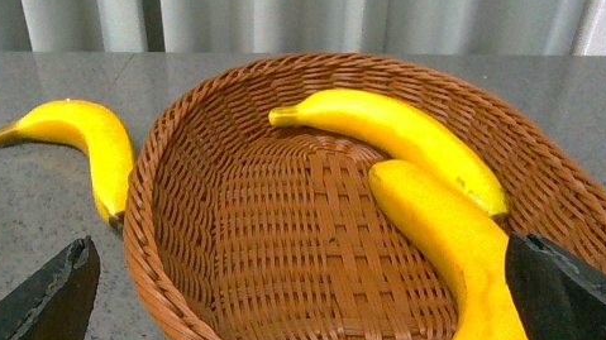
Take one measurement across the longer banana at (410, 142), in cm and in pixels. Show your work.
Physical span ~ 15.8 cm
Opposite edges: (305, 99), (498, 179)
Span in the image = sqrt((498 - 305)**2 + (179 - 99)**2) = 209 px
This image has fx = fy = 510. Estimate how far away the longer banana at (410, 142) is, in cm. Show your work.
Distance from the camera = focal length * physical span / span in the image = 510 * 15.8 / 209 = 38.6 cm
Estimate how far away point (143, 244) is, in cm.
23.5
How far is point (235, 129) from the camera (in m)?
0.409
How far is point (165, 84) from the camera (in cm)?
55.4
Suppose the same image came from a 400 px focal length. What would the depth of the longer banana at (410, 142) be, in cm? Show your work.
Distance from the camera = focal length * physical span / span in the image = 400 * 15.8 / 209 = 30.2 cm
